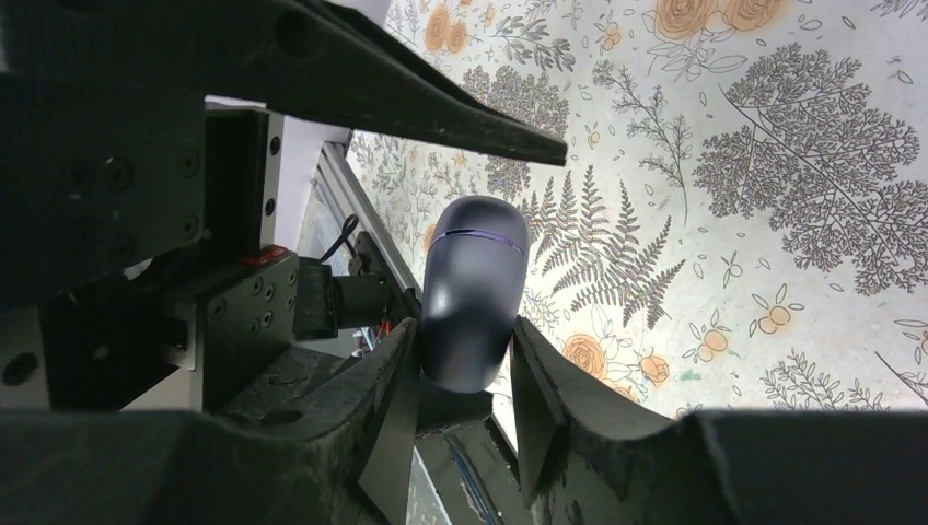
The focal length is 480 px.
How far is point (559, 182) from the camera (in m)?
0.360
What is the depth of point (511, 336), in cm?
13.2
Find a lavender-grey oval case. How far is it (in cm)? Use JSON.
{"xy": [478, 251], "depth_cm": 11.9}
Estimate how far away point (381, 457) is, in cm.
6.8
